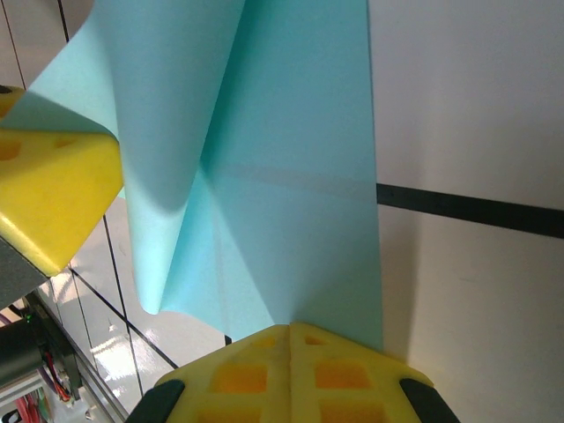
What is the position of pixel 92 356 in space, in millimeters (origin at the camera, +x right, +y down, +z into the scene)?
(-161, 120, 293)

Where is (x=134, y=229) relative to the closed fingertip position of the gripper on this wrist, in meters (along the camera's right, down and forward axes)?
(-0.046, -0.030, 0.011)

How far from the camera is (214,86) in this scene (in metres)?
0.076

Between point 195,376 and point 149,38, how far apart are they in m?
0.064

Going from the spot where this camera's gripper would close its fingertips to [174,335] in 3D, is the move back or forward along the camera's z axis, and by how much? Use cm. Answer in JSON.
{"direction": "forward", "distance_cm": 6.0}

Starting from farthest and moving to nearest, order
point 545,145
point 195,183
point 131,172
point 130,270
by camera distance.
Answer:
1. point 130,270
2. point 195,183
3. point 131,172
4. point 545,145

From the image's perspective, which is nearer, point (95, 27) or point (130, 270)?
point (95, 27)

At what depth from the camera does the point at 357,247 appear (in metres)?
0.072

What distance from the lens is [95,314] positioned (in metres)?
0.246

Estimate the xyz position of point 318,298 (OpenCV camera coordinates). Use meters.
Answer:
(0.009, 0.020, 0.084)

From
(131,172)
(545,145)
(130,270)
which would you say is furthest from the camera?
(130,270)

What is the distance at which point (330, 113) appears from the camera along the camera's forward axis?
0.068 m

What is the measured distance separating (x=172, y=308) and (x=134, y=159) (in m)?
0.079

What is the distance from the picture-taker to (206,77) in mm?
73

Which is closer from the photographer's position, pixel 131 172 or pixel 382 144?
pixel 382 144

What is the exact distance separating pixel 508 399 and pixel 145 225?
0.093 metres

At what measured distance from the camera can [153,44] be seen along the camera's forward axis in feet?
0.213

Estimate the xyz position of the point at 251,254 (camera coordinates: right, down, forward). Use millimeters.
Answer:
(-8, 11, 98)

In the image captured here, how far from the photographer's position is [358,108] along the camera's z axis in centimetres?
6.4

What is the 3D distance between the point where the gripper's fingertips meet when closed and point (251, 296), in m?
0.018

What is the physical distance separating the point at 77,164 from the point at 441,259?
8.9 cm

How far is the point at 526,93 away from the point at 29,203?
0.330 feet

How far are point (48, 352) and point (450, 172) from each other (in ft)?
1.585

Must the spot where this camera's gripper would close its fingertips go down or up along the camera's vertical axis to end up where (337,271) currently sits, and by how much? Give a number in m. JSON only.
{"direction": "up", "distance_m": 0.022}

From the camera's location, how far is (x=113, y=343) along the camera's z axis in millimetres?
231

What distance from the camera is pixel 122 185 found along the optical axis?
0.106 metres

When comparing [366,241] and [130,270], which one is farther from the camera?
[130,270]
